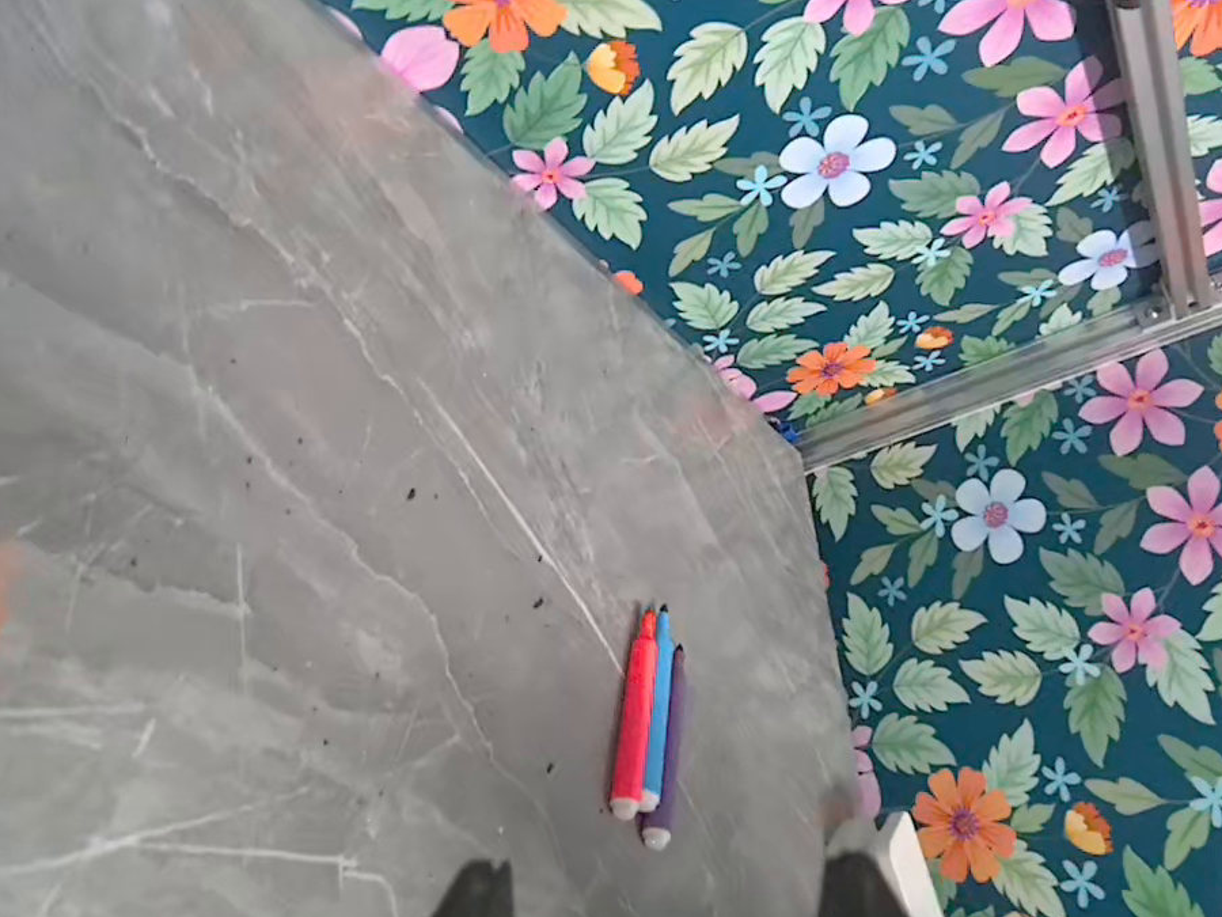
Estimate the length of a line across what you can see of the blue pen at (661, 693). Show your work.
True size: about 11.0 cm
Endpoints: (651, 806), (668, 616)
Apparent size = sqrt((668 - 651)^2 + (806 - 616)^2) = 191 px
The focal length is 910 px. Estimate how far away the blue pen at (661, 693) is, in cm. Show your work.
Depth = focal length * true size / apparent size = 910 * 11.0 / 191 = 52.4 cm
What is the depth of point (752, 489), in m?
0.810
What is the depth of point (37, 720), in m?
0.263
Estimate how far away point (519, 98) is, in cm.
59.5
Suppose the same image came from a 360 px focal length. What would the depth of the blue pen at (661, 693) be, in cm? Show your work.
Depth = focal length * true size / apparent size = 360 * 11.0 / 191 = 20.7 cm
